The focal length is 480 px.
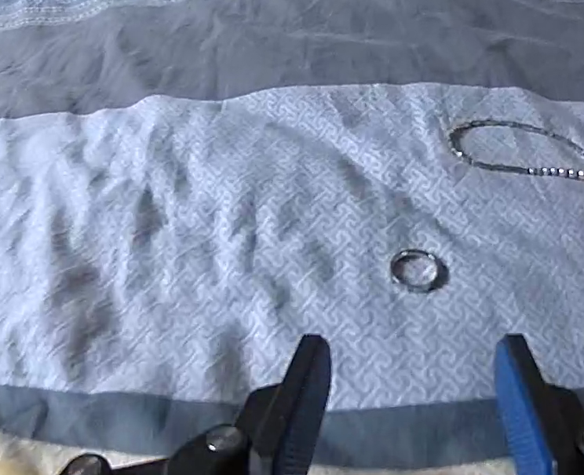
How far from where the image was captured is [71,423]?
0.169m

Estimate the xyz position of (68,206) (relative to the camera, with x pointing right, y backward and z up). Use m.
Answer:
(-0.120, -0.237, 0.015)

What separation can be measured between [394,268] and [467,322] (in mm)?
37

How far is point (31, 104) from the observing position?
0.307m

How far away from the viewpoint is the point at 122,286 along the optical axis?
20.4 centimetres

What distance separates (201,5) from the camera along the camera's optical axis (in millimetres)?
359

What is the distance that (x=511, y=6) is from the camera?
0.323m

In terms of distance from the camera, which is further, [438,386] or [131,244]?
[131,244]

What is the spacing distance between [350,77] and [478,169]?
0.098m

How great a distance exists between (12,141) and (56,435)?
0.660 feet

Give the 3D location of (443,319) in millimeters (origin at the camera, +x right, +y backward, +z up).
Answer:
(58, -178, -32)

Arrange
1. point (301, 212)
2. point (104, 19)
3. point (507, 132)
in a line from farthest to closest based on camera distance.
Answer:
point (104, 19) > point (507, 132) > point (301, 212)

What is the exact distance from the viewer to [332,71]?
27.8cm

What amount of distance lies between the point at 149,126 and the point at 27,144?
9.3 cm

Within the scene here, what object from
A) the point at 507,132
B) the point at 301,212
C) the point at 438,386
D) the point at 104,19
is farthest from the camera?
the point at 104,19

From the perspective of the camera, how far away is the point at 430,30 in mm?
299

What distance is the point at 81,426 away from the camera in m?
0.168

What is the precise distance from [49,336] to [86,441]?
0.167ft

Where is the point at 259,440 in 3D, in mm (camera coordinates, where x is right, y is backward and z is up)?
(-7, -81, -36)

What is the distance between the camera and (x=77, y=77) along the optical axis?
1.046 feet

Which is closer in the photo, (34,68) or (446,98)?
(446,98)

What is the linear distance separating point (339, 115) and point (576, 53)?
0.185 metres

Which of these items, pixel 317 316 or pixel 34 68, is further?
pixel 34 68
